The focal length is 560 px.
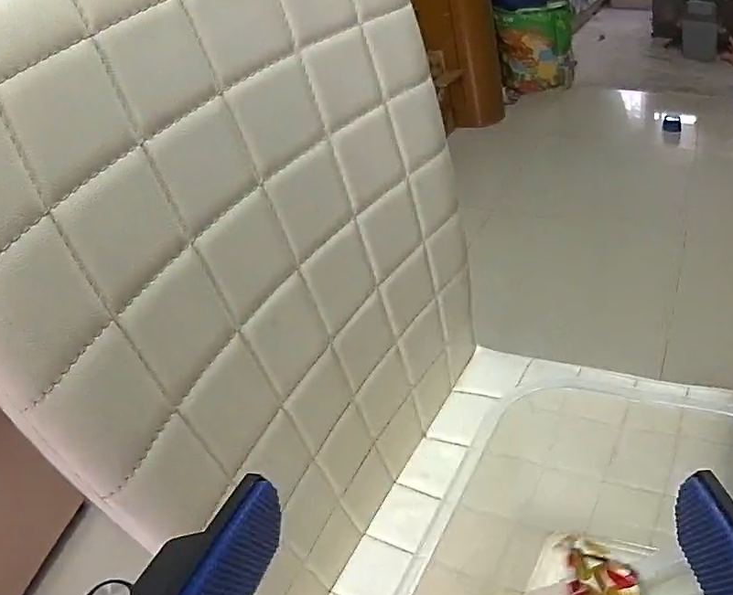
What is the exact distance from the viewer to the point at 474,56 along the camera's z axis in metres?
2.063

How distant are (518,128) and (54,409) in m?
2.184

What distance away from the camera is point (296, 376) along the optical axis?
378 millimetres

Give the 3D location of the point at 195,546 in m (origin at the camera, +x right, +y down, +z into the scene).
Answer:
(-0.031, 0.041, 0.088)

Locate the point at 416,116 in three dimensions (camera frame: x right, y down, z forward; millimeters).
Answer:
(36, -142, 428)

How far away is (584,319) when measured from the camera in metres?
1.257

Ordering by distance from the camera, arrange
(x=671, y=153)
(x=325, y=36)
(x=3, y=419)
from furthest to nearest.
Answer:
(x=671, y=153) → (x=3, y=419) → (x=325, y=36)

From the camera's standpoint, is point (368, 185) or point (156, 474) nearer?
point (156, 474)

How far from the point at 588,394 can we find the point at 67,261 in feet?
1.047

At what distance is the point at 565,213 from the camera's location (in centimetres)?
160.8

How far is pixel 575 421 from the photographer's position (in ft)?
1.201

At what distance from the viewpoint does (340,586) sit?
446mm

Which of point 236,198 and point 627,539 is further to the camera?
point 627,539

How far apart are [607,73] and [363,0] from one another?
2615mm

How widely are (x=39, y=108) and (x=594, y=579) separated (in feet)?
1.295

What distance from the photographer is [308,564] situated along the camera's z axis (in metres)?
0.409

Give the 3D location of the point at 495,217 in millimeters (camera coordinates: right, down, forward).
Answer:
(386, -247, 1674)

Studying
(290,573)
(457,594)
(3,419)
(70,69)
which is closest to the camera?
(70,69)

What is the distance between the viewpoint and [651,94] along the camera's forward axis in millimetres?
2207

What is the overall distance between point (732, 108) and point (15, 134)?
2592 mm

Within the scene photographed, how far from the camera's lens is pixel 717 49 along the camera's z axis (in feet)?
8.140

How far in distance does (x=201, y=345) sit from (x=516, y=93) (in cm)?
244.9

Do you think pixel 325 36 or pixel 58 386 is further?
pixel 325 36
